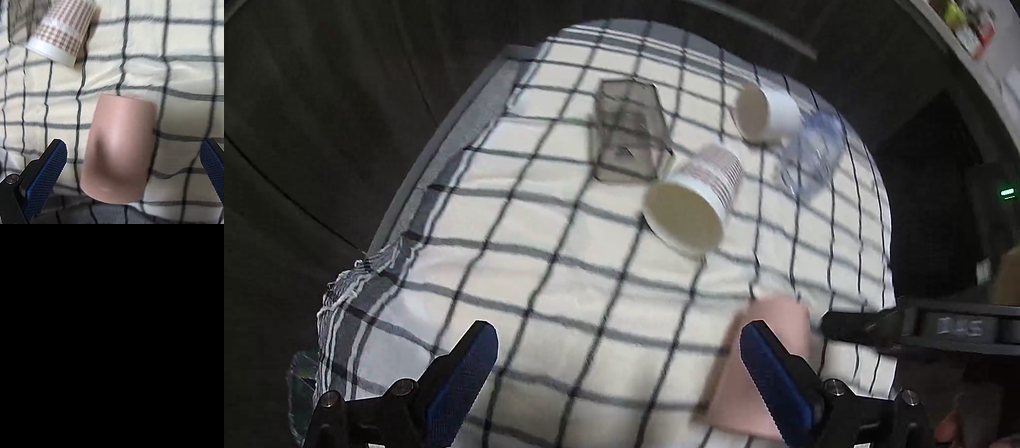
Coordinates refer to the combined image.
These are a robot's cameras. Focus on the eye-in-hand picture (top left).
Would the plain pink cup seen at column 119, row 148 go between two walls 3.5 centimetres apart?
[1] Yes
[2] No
2
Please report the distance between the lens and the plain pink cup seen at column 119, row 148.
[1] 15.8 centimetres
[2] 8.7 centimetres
1
